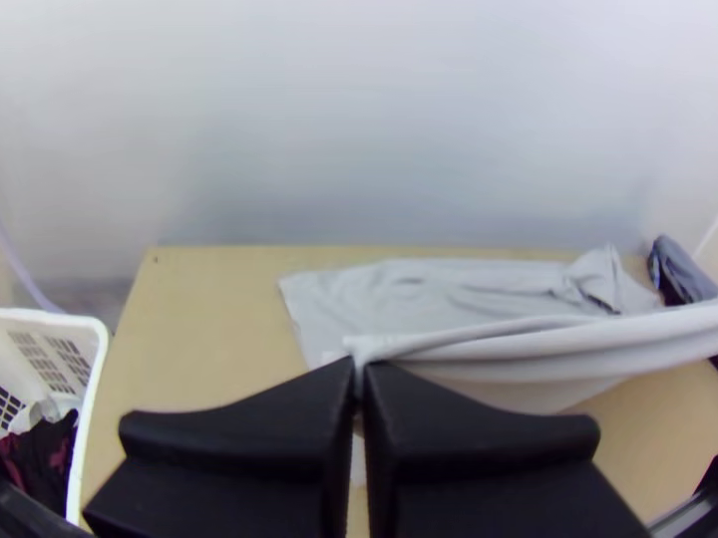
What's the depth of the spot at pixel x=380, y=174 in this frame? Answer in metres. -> 0.51
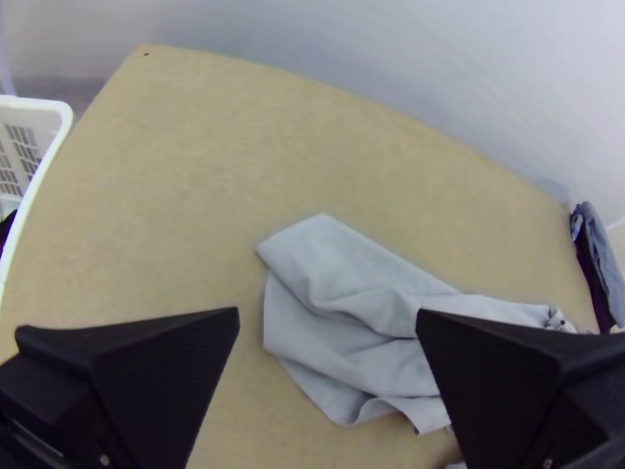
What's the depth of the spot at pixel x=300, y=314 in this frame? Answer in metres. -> 0.25
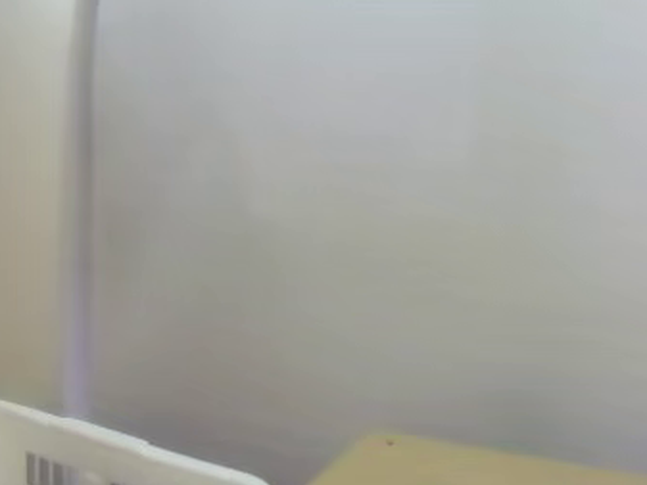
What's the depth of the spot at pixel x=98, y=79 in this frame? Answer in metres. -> 0.79
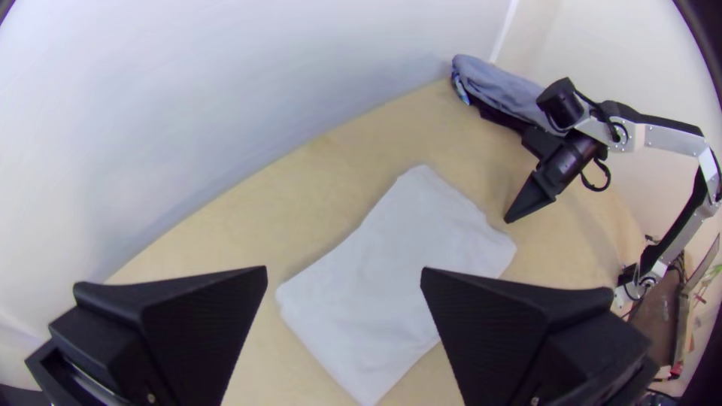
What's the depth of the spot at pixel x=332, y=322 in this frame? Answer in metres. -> 0.31
